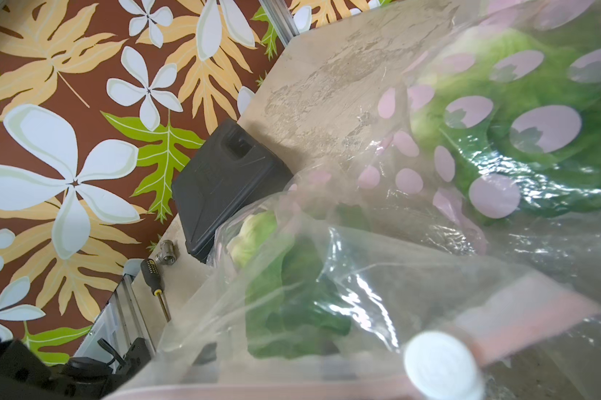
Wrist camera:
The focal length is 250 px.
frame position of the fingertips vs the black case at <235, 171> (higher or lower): lower
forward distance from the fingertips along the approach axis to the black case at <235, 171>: 307 mm
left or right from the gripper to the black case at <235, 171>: left
